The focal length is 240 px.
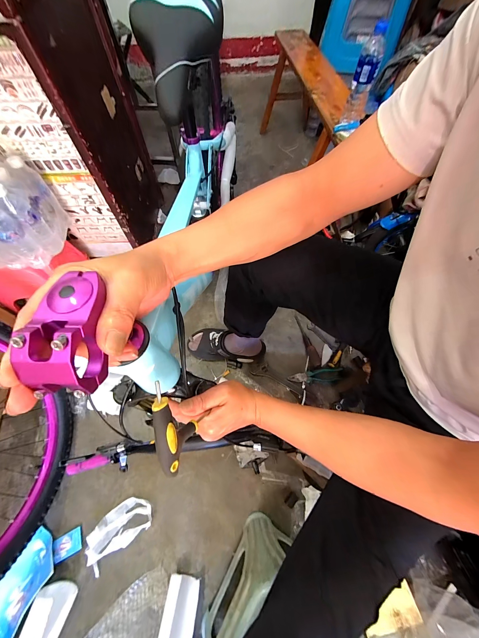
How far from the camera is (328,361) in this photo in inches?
33.55

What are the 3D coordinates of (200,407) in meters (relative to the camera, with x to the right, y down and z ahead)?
(-0.053, 0.118, 0.321)

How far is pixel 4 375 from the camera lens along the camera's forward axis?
0.152m

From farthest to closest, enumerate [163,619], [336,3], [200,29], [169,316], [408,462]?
[336,3], [163,619], [200,29], [169,316], [408,462]

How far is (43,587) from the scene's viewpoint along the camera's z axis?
1.902 ft

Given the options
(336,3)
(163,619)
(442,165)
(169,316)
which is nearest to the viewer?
(442,165)

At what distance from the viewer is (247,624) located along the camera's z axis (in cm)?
41.8

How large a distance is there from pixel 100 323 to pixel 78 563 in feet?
2.782

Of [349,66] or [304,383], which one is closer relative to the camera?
[304,383]

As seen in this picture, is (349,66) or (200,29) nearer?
(200,29)

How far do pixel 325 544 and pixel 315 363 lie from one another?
1.679 ft

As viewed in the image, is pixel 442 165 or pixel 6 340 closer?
pixel 442 165

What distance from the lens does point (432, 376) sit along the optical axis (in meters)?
0.332

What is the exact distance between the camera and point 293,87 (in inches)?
82.70

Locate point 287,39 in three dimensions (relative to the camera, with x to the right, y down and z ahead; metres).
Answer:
(0.247, -1.429, 1.229)

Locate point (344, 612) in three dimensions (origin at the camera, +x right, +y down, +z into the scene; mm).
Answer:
(157, 437, 358)

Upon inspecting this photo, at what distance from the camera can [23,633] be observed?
0.543 metres

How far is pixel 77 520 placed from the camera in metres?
0.674

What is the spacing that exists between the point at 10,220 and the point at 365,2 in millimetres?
1772

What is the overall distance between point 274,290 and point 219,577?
2.415 feet

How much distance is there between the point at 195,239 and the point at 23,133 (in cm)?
75.1

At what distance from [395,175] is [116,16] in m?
2.016

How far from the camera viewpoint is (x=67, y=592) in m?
0.586
